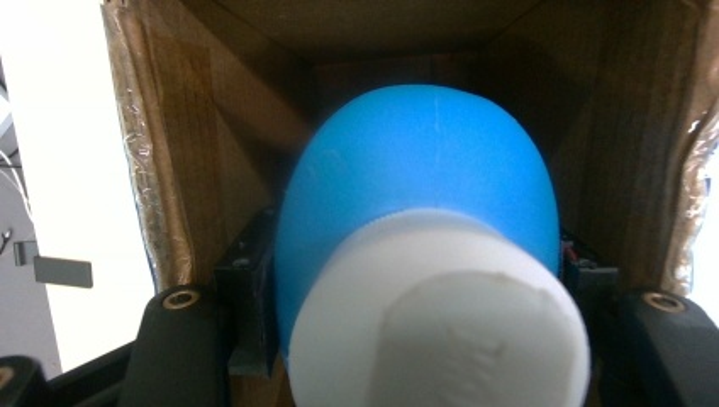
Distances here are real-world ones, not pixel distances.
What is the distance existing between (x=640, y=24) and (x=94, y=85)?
29.8 centimetres

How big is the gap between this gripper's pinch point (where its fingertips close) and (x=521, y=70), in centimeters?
8.0

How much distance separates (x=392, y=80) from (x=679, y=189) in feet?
0.561

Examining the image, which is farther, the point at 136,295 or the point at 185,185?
the point at 136,295

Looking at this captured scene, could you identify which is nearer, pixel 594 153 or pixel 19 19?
pixel 594 153

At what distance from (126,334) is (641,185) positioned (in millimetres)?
345

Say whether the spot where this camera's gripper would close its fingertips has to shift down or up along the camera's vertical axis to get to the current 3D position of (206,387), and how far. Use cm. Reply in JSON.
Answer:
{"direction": "down", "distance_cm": 1.9}

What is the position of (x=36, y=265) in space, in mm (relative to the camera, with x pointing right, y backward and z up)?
(-251, -284, -47)

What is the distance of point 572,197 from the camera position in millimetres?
94

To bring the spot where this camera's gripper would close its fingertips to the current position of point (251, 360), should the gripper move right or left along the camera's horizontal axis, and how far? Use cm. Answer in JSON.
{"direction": "left", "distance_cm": 3.1}

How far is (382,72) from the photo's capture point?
215mm

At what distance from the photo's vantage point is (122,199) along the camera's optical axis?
0.871ft

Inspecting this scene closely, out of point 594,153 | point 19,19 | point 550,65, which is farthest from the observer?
point 19,19

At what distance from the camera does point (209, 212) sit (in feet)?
0.244

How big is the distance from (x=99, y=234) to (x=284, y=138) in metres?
0.215

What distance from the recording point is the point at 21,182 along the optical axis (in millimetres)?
272

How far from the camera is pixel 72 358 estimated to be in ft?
0.989

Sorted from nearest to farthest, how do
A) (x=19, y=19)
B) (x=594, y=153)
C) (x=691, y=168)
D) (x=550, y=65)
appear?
(x=691, y=168) < (x=594, y=153) < (x=550, y=65) < (x=19, y=19)

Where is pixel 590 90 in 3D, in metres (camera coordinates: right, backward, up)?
(0.056, -0.089, 0.028)

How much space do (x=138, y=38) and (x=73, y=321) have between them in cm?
32.4

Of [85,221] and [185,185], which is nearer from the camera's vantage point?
[185,185]

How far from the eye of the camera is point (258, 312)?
2.80 inches

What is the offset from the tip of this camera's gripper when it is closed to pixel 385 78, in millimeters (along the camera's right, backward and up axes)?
(6, -102, 81)

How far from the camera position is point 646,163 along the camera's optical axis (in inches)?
2.77

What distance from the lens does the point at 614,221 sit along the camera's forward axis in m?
0.073

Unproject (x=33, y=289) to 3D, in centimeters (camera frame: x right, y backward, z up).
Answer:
(-26.2, -29.4, -6.8)

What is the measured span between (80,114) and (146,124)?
25.0 centimetres
